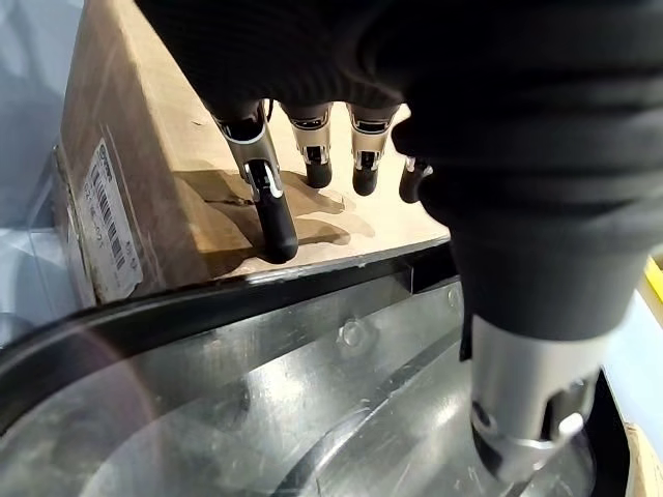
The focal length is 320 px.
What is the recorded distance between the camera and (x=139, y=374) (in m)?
0.102

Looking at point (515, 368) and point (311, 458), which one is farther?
point (311, 458)

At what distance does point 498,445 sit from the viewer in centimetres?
7.9

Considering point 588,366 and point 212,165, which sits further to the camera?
point 212,165

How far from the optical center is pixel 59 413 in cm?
8.8

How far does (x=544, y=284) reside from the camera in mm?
56

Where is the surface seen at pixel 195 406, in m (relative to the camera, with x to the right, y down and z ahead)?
(-0.050, 0.049, 0.114)

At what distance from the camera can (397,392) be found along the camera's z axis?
0.167 metres

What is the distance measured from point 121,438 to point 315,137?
13.4 centimetres

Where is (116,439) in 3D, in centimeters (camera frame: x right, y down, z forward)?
(-6.5, 5.1, 9.5)

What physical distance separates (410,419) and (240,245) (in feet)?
0.397

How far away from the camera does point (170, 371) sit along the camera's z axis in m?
0.109

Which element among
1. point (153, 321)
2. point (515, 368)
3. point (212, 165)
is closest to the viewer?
point (515, 368)

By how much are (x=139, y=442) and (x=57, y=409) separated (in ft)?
0.081

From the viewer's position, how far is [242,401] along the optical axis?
4.93 inches

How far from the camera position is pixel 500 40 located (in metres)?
0.043

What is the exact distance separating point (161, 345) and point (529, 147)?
0.373 feet
